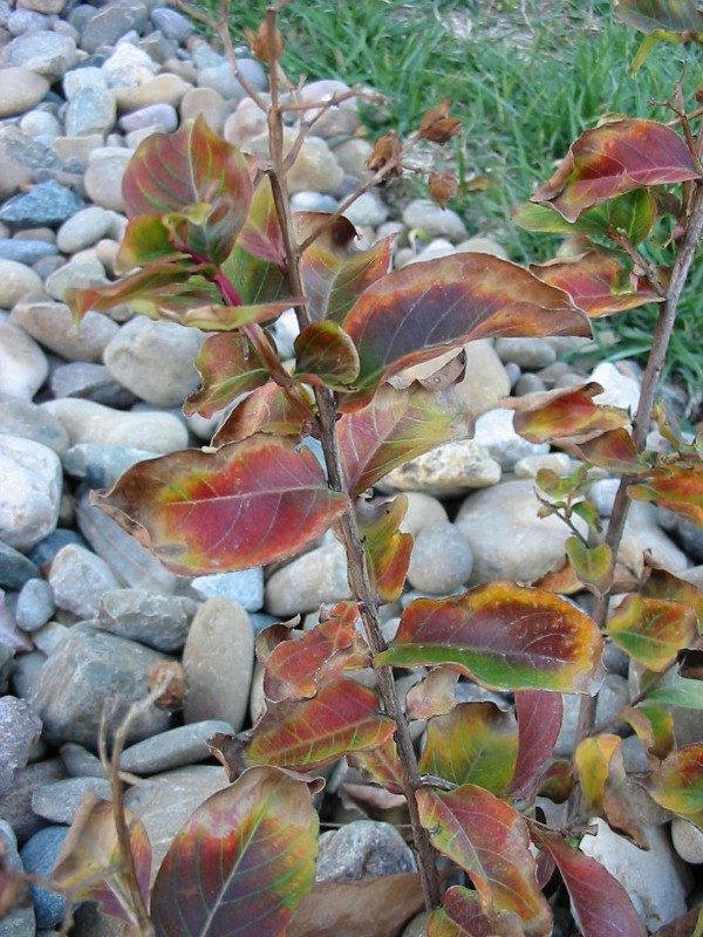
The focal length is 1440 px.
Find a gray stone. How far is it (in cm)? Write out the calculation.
Position in the image: (118, 426)
Edges: (42, 408), (186, 439)
Size in the image = sqrt((186 - 42)^2 + (439 - 408)^2) = 147 px
True size ≈ 7.2 cm
Distance from the camera = focal length * true size / size in the image = 1440 * 7.2 / 147 = 70.5 cm
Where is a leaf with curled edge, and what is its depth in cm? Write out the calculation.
Position in the image: (225, 504)
Edges: (101, 508), (345, 497)
Size in the image = sqrt((345 - 101)^2 + (508 - 497)^2) = 244 px
True size ≈ 5.9 cm
Distance from the camera = focal length * true size / size in the image = 1440 * 5.9 / 244 = 34.8 cm
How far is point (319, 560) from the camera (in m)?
0.62
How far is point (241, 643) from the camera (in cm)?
58.1
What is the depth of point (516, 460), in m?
0.70
